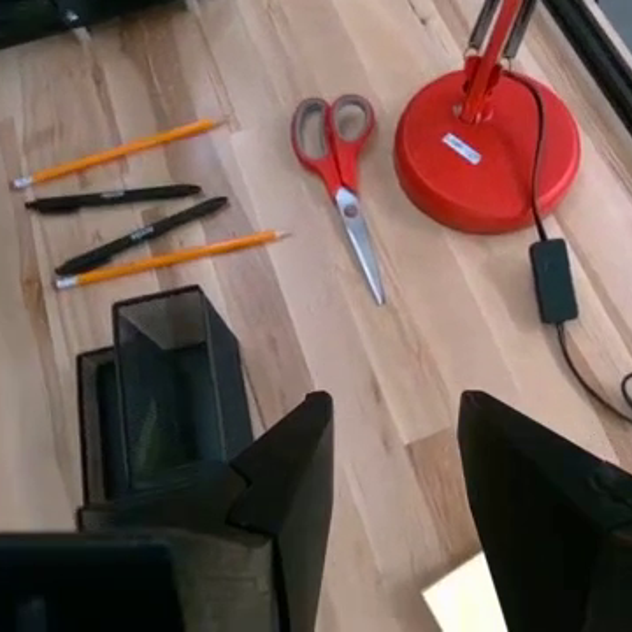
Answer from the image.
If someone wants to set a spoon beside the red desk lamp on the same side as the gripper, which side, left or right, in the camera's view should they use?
left
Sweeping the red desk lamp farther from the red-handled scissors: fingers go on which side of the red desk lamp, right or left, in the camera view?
left
